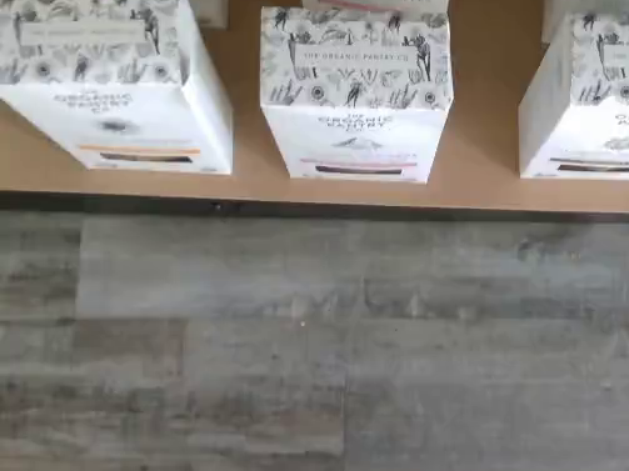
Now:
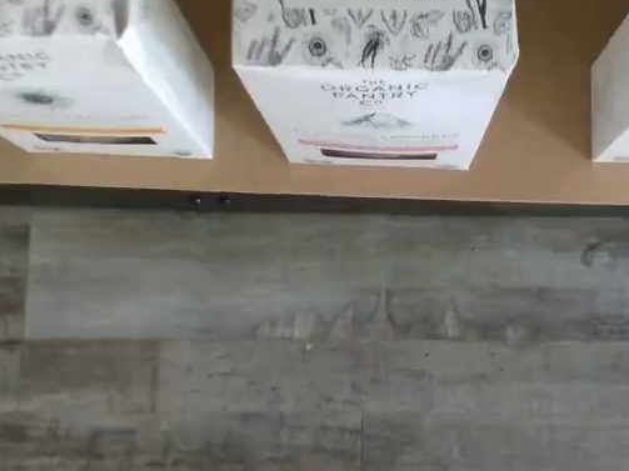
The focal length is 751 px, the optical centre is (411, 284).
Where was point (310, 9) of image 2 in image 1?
[313, 67]
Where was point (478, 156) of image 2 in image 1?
[433, 172]
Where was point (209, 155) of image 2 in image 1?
[228, 171]
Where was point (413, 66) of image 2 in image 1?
[382, 106]
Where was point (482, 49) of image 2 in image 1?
[427, 95]
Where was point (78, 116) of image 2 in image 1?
[138, 140]
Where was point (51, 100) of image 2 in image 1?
[124, 127]
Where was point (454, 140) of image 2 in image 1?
[413, 159]
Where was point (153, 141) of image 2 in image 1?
[190, 160]
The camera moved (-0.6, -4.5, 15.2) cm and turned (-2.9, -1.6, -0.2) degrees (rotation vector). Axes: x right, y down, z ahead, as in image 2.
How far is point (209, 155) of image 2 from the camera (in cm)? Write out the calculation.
Same point in image 1: (228, 171)
Lens distortion: small
With the camera's turn undone = (228, 171) rotated by (2.9, 1.6, 0.2) degrees = (249, 132)
Parallax in x = 249 − 209 = 40 px
Pixels from centre = 249 − 411 = -162 px
Depth = (focal length × move right − pixels from centre × move ahead) ÷ parallax = (751 × (-0.6) − (-162) × 15.2) ÷ 40 = (-450.6 − (-2462.4)) ÷ 40 = 2011.8 ÷ 40 = 50.3 cm
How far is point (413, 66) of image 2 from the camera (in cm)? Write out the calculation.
Same point in image 1: (382, 106)
Lens distortion: small
With the camera's turn undone = (382, 106) rotated by (2.9, 1.6, 0.2) degrees = (403, 65)
Parallax in x = 403 − 413 = -10 px
Pixels from centre = 403 − 411 = -8 px
Depth = (focal length × move right − pixels from centre × move ahead) ÷ parallax = (751 × (-0.6) − (-8) × 15.2) ÷ (-10) = (-450.6 − (-121.6)) ÷ (-10) = -329 ÷ (-10) = 32.9 cm
